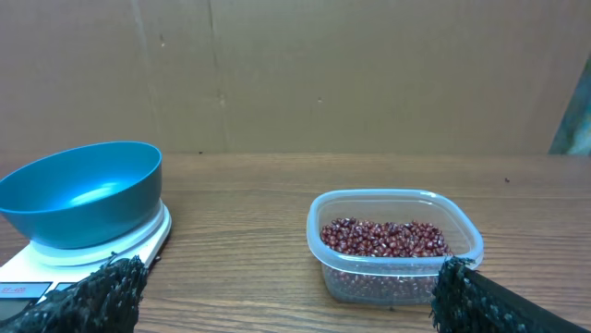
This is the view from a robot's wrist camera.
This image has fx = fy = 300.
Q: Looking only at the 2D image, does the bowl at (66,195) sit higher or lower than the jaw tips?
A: The bowl at (66,195) is higher in the 2D image.
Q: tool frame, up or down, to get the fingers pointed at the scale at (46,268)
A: In the gripper's frame, pointing straight at the scale at (46,268) requires the gripper to move down.
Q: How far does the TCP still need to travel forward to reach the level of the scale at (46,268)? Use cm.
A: Around 16.8 cm forward.
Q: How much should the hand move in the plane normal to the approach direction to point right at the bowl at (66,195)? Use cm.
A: To center the bowl at (66,195) on the tool axis, the gripper moves 29.9 cm to the left and 12.8 cm down.
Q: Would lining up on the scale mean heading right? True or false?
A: false
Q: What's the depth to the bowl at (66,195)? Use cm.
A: 39.1 cm.
